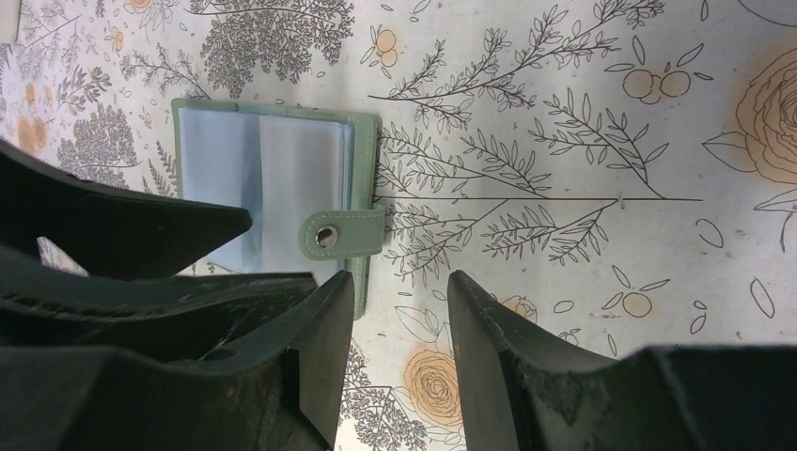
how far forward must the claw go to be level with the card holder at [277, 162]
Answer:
Looks like 8.3 cm.
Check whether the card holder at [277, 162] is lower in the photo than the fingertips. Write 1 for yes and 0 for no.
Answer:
0.
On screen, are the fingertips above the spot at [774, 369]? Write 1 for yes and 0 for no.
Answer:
1.
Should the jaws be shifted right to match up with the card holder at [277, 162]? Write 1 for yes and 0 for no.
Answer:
0
